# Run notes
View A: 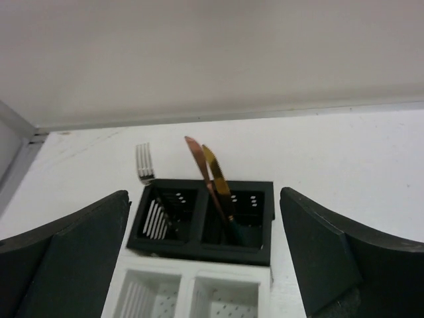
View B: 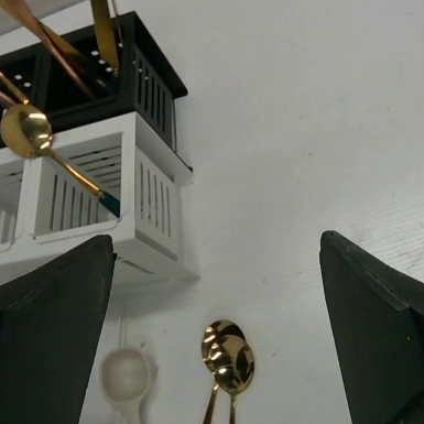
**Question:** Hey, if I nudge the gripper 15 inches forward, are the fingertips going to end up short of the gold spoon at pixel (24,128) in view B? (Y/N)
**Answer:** N

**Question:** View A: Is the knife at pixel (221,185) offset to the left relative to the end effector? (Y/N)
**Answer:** N

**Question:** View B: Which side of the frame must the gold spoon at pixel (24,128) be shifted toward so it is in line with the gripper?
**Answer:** right

